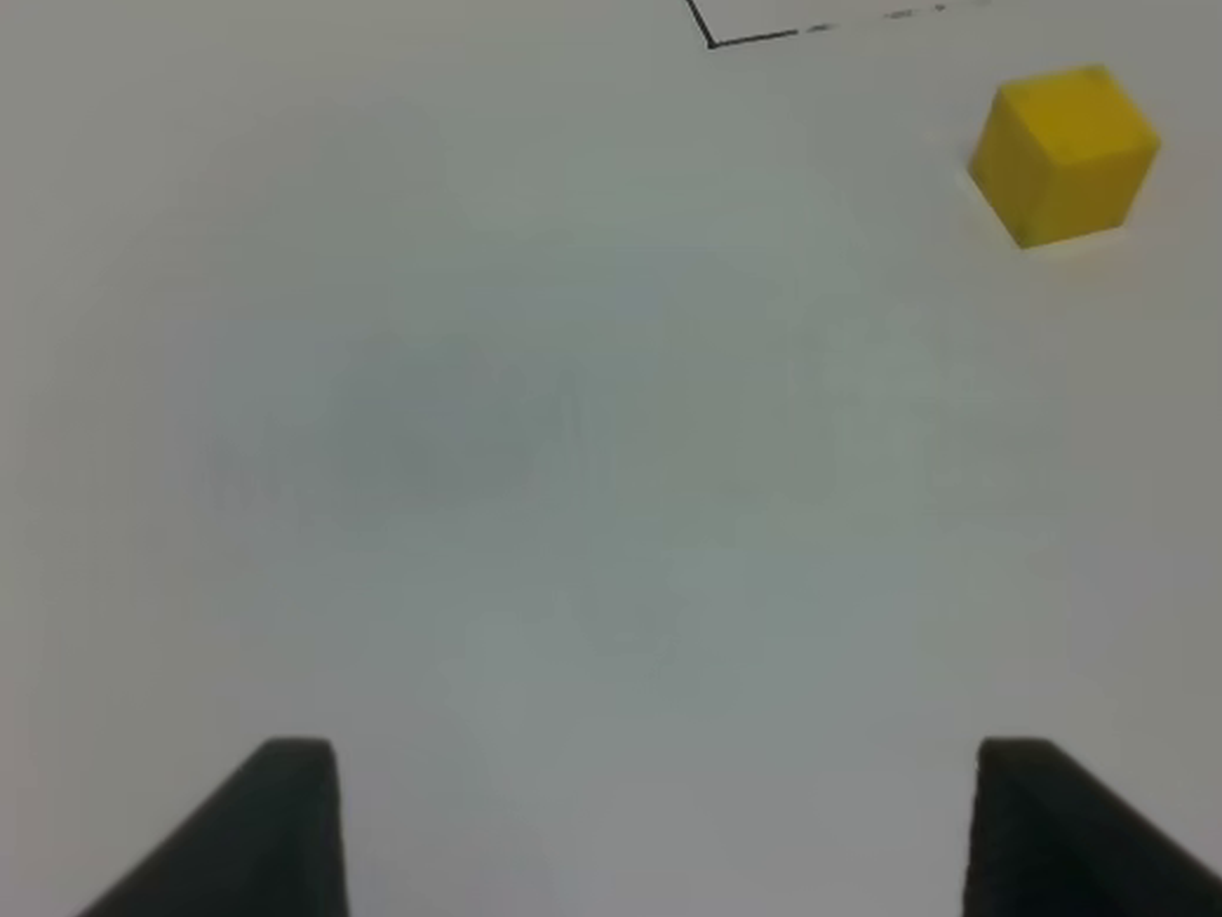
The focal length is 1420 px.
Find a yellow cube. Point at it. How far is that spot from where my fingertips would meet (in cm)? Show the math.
Where the fingertips would meet: at (667, 789), depth ≈ 12.4 cm
Yellow cube: at (1068, 149), depth ≈ 45.2 cm
Forward = object depth - fingertip depth = 45.2 - 12.4 = 32.8 cm
Right of the fingertips ≈ 13.5 cm
Down from the fingertips ≈ -12.2 cm
Total distance = sqrt(forward^2 + right^2 + down^2) = sqrt(32.8^2 + 13.5^2 + (-12.2)^2) = 37.5 cm
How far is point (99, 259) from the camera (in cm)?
45.5
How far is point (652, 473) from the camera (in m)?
0.410
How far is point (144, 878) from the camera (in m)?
0.095
